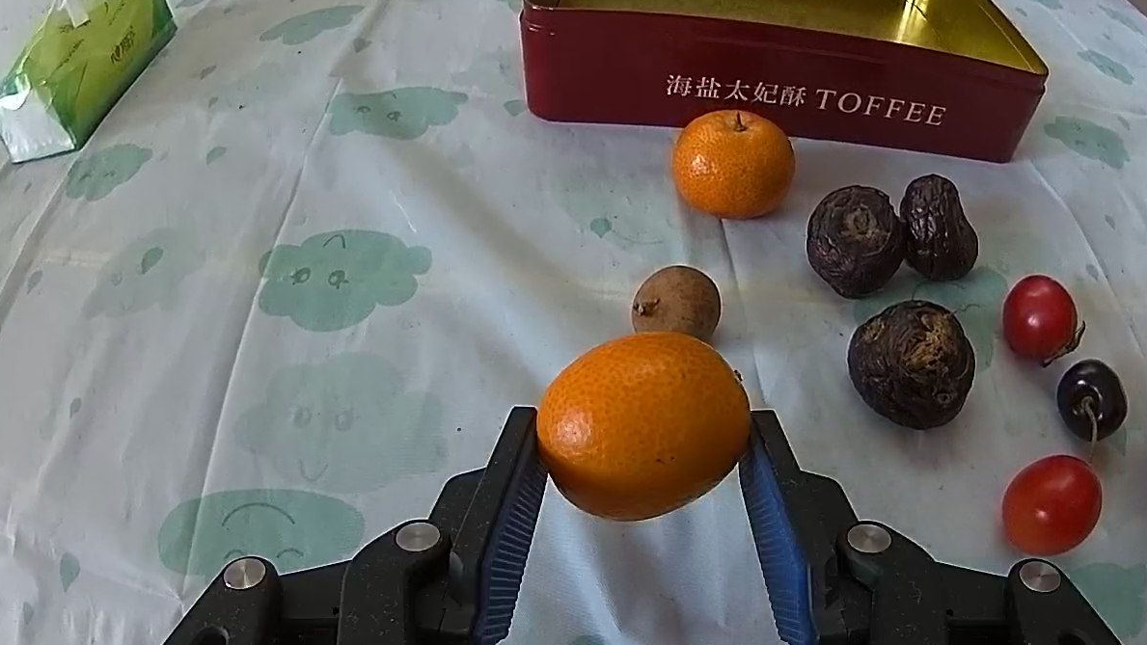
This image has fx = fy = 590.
1. For someone standing across from the camera and looking straight back at it, is the red tomato at (1052,502) to the left or right of the small brownish fruit at (677,298)?
left
2. Left or right: which direction should I push the red tomato at (1052,502) to widen its gap from the photo's centre line?
right
3. If you index the photo as a matrix with rows counted from the top, does the smooth orange at (645,419) sit in an earlier row than the small brownish fruit at (677,298)?
no
4. With equal real widths, which would appear narrower in the image: the small brownish fruit at (677,298) or the smooth orange at (645,419)?
the small brownish fruit
